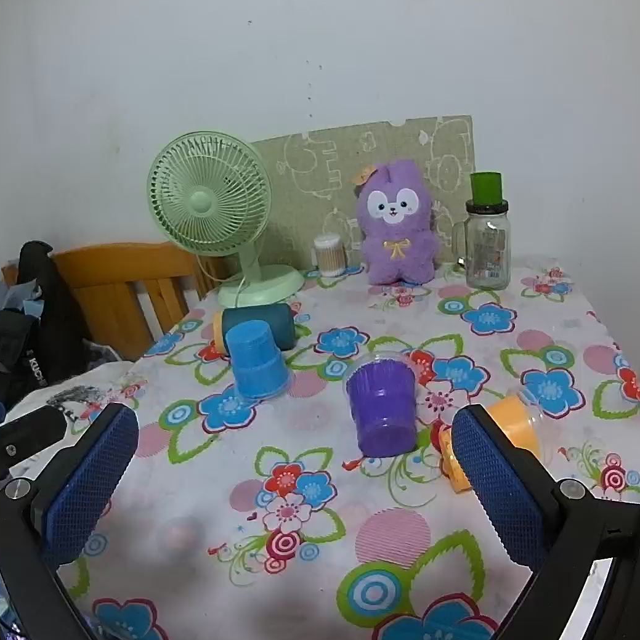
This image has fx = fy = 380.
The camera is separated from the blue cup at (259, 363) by 16.7 inches.
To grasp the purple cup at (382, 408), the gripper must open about 2.4 inches.
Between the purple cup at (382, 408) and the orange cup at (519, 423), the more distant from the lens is the purple cup.
